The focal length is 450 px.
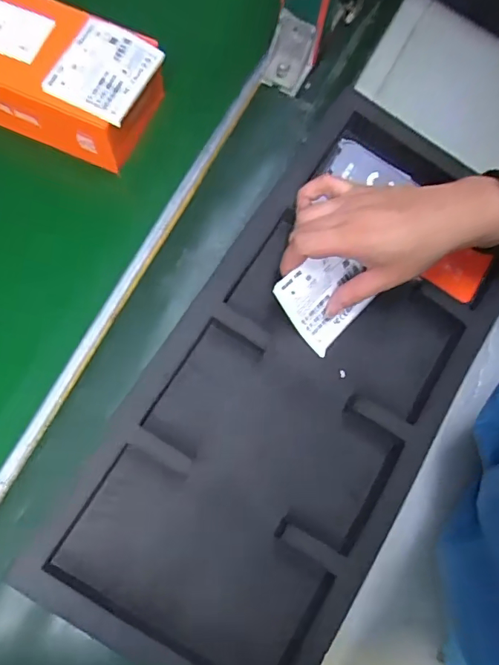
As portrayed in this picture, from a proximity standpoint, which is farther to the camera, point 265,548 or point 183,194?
point 183,194

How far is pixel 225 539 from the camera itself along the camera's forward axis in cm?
33.1

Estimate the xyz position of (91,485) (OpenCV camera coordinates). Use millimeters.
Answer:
(-115, 112, 314)

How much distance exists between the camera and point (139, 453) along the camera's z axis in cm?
32.5

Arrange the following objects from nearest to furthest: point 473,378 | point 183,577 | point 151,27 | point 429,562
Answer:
point 183,577 → point 429,562 → point 473,378 → point 151,27

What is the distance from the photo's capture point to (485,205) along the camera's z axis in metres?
0.348

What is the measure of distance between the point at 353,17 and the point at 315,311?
322 mm

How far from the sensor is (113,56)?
40.8cm

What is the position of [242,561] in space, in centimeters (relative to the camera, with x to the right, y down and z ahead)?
(-0.5, 17.7, 32.7)

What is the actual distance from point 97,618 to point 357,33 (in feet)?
1.842

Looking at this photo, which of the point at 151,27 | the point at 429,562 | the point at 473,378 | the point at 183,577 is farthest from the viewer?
the point at 151,27

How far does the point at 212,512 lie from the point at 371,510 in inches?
4.85

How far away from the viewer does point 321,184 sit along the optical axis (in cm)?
37.6

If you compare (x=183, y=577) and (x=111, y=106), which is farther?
(x=111, y=106)

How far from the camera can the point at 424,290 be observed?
40.3 centimetres

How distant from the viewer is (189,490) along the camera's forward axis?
0.333 metres

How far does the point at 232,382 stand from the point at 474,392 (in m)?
0.223

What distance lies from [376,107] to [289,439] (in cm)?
31.4

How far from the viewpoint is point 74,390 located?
14.34 inches

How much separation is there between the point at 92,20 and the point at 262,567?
18.91 inches

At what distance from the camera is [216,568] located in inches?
12.78

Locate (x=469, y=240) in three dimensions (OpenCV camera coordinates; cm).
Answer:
(16.1, -6.5, 34.9)
